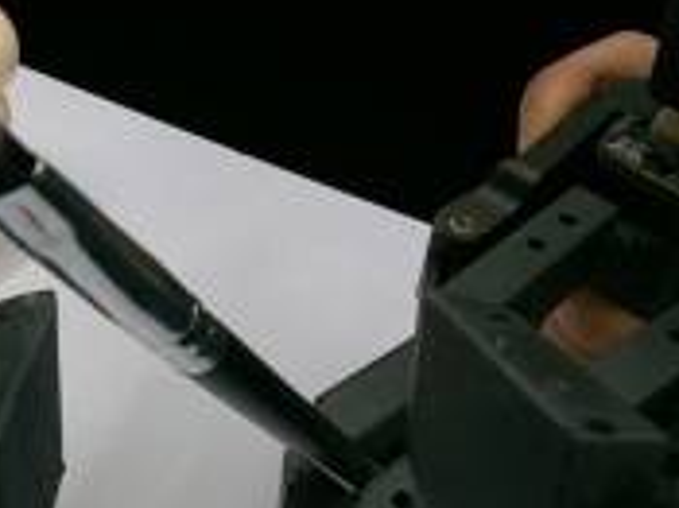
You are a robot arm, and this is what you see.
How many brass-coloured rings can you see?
Just one.
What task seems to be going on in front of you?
A slim black and silver tool is being held with its tip against a black mechanical part.
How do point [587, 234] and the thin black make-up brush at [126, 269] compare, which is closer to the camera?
the thin black make-up brush at [126, 269]
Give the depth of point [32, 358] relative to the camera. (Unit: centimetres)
around 8.6 cm
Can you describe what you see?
A slim black tool with a shiny silver section slants across a white surface towards a black mechanical assembly, with bits of someone's fingers visible and a black background behind.
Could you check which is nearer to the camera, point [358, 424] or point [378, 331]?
point [358, 424]
